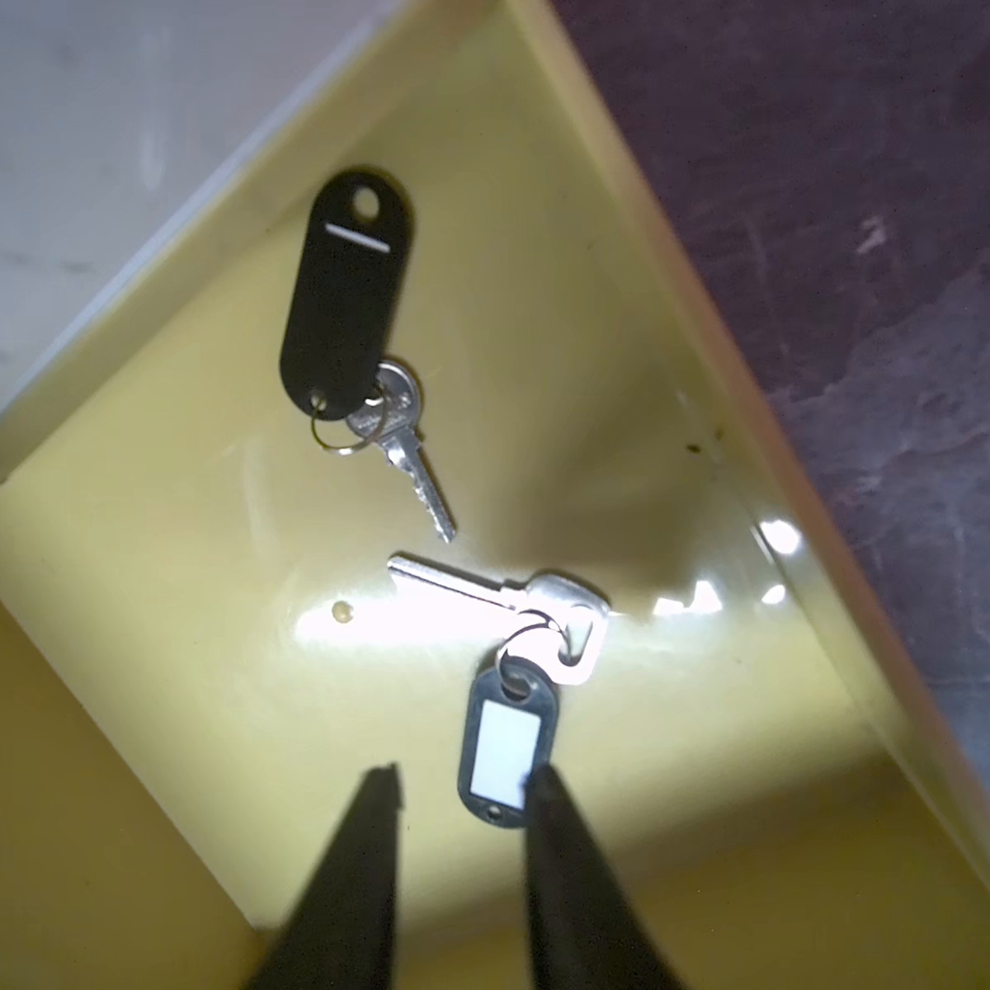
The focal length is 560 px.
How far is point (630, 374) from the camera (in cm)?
12.1
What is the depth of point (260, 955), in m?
0.183
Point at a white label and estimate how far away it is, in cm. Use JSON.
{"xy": [509, 730], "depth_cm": 14.6}
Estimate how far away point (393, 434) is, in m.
0.131
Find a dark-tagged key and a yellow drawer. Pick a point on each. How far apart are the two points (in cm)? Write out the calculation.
Dark-tagged key: at (360, 228), depth ≈ 11.6 cm
Yellow drawer: at (135, 671), depth ≈ 16.6 cm
Offset across the image ≈ 12.7 cm
Depth offset = 16.6 - 11.6 = 5.0 cm
Straight-line distance = √(offset across the image² + depth offset²) = √(12.7² + 5.0²) = 13.6 cm
